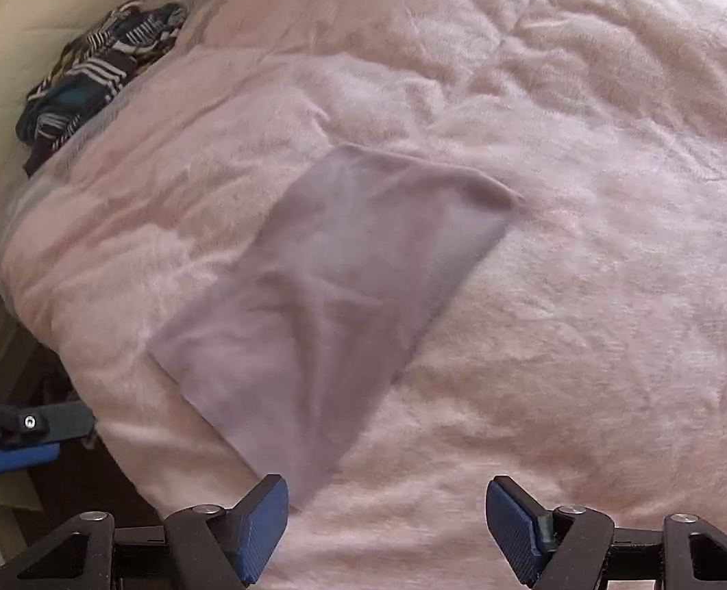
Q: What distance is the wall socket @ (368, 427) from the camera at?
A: I can't spot any wall socket.
